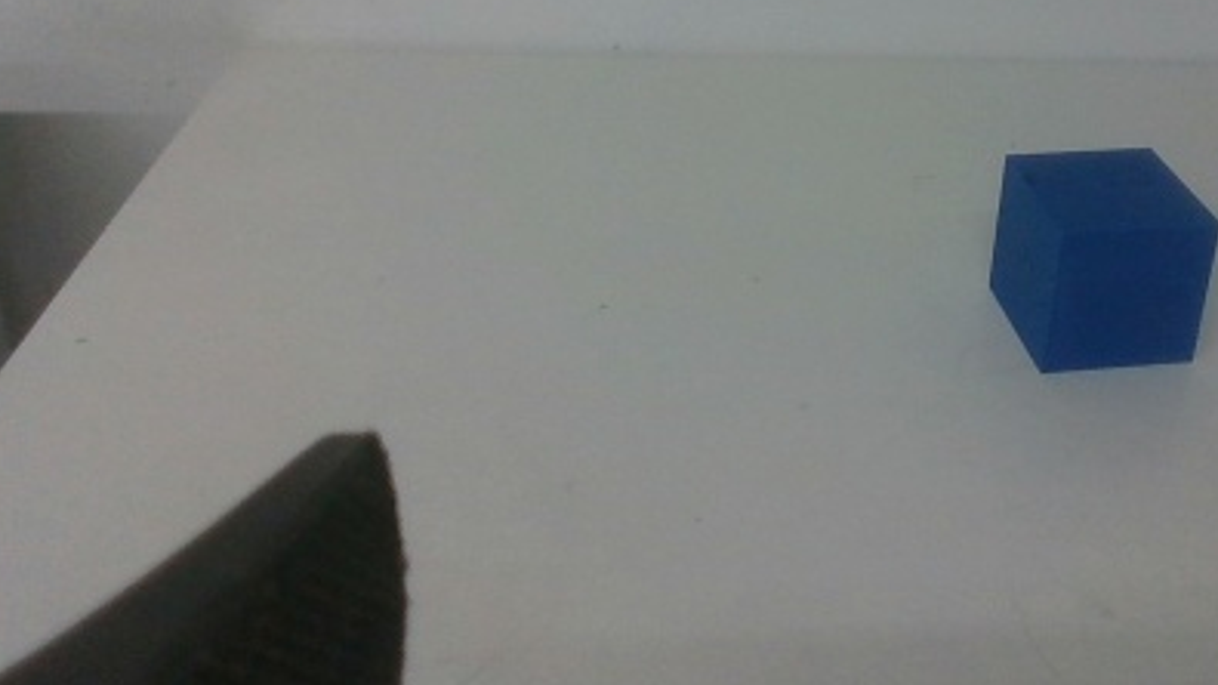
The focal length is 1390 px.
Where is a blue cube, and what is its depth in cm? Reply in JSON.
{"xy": [1108, 236], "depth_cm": 41.9}
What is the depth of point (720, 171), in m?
0.568
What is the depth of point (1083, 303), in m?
0.431
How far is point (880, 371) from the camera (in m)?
0.445
